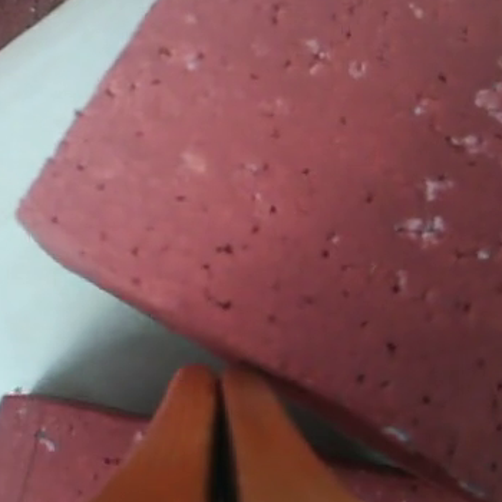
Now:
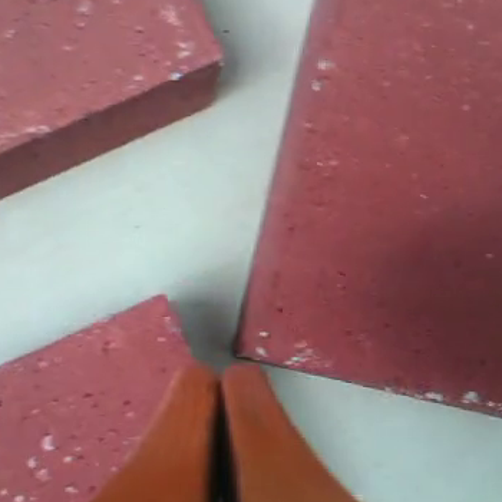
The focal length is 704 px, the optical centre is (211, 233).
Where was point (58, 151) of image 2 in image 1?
out of view
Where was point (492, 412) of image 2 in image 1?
out of view
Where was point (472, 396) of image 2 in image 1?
out of view
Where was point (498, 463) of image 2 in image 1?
out of view
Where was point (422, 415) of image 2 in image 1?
out of view
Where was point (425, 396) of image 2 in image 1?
out of view
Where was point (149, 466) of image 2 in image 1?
on the gripper
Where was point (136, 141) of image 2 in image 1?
out of view
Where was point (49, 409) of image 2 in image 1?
out of view
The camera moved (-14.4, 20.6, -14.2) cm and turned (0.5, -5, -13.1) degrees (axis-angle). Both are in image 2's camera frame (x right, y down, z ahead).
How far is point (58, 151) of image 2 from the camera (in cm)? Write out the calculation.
Match in image 1: out of view, so can't triangulate
Depth ≈ 25.4 cm
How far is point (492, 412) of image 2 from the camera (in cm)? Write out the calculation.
Match in image 1: out of view, so can't triangulate
Depth ≈ 23.8 cm
